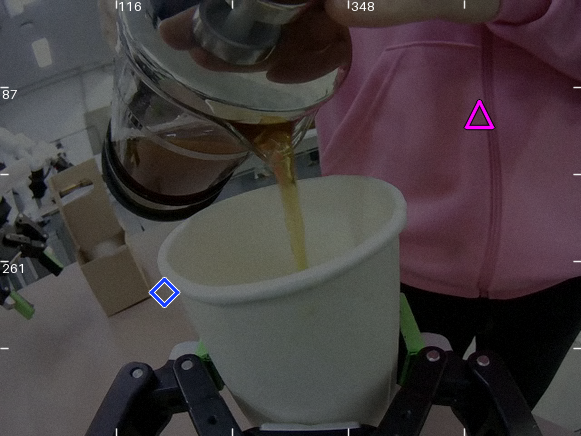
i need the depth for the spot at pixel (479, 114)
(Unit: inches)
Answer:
8.4 inches
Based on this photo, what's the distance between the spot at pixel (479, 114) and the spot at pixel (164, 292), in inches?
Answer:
18.7 inches
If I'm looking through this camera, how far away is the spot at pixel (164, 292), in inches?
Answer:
19.1 inches
